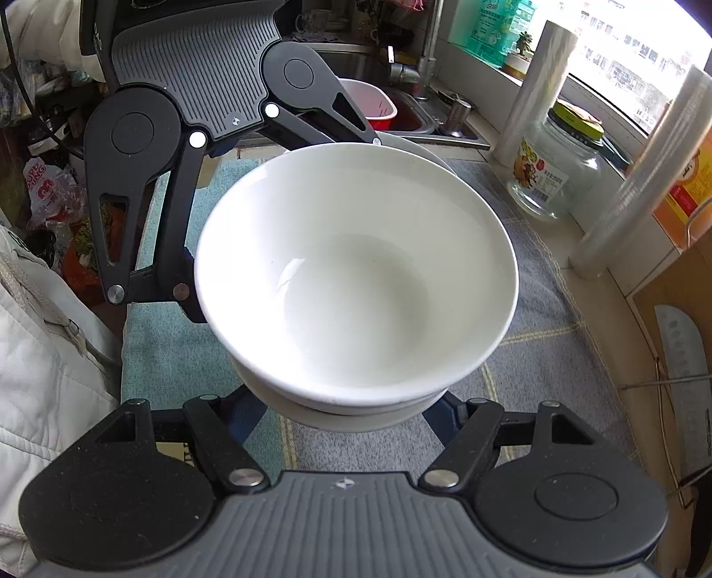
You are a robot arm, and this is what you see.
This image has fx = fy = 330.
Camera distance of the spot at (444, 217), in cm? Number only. 12.8
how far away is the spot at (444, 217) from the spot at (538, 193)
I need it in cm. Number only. 32.3
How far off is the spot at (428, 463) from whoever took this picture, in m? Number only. 0.203
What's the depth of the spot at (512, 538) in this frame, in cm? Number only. 3.8
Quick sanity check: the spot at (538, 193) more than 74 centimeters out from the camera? No
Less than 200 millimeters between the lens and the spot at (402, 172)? Yes
